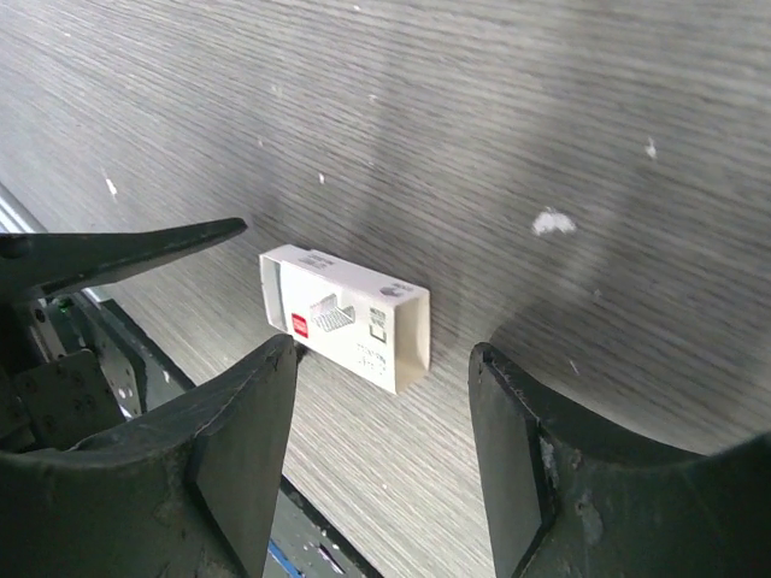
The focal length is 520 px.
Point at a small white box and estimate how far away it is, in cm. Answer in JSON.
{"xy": [351, 312], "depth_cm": 16.1}
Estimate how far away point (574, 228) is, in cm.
12.0
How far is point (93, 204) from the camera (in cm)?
34.1
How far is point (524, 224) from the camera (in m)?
0.13
